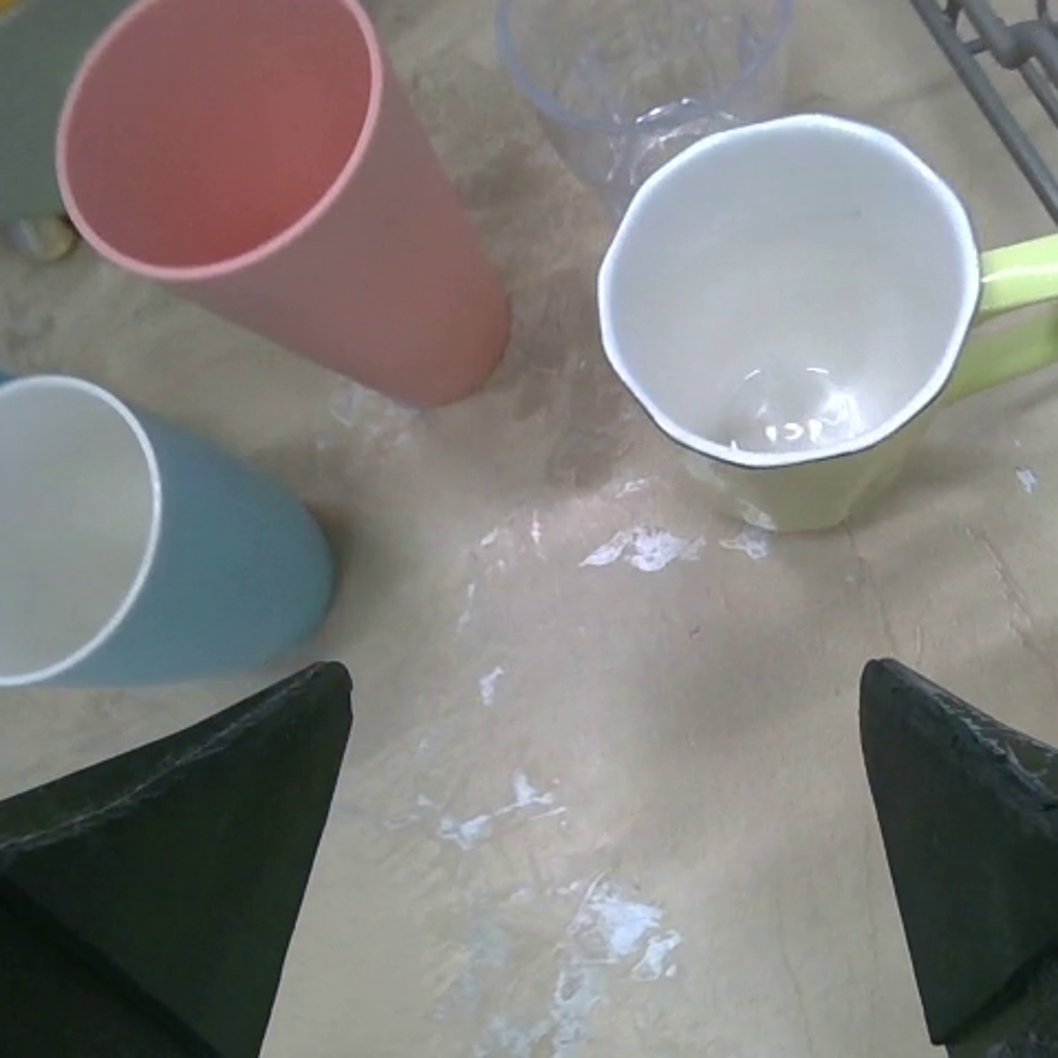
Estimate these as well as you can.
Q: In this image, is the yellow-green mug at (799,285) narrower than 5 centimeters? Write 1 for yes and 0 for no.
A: 0
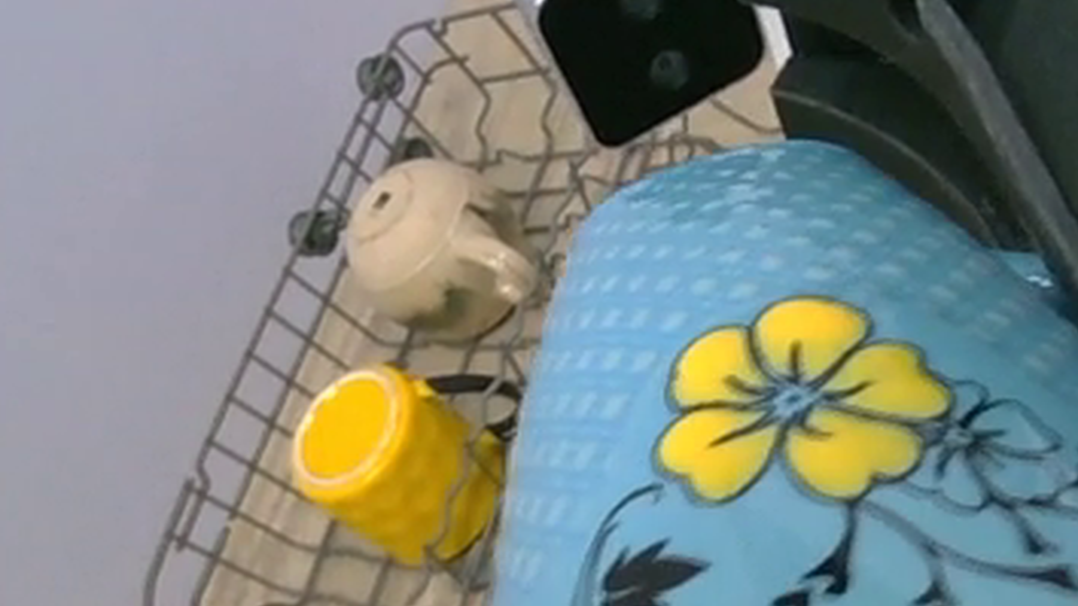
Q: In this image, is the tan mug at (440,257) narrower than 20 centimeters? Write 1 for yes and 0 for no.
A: 1
